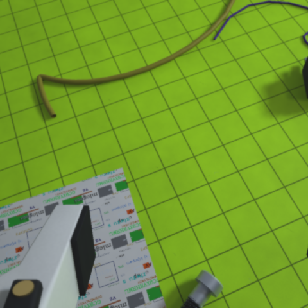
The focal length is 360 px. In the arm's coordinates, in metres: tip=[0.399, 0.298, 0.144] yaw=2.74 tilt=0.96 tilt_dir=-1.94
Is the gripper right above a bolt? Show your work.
Bolt: pixel (203, 290)
Where the gripper would land if lowered vertically: (193, 302)
Error right in the image ≈ 0.010 m
Error up in the image ≈ 0.010 m
Image right, in the arm's axes = (cos(yaw), sin(yaw)) = (cos(2.74), sin(2.74)) = (-0.920, 0.391)
Image up, in the arm's axes = (-sin(yaw), cos(yaw)) = (-0.391, -0.920)
Move = error right × image right + error up × image up = 0.010 × (-0.920, 0.391) + 0.010 × (-0.391, -0.920) = (-0.013, -0.005) m
New position = tip + move = (0.399, 0.298) + (-0.013, -0.005) = (0.386, 0.293) m
Distance to move = √((-0.013)² + (-0.005)²) = 0.014 m
Lined up (within 0.02 m)? 0.014 < 0.02, so yes
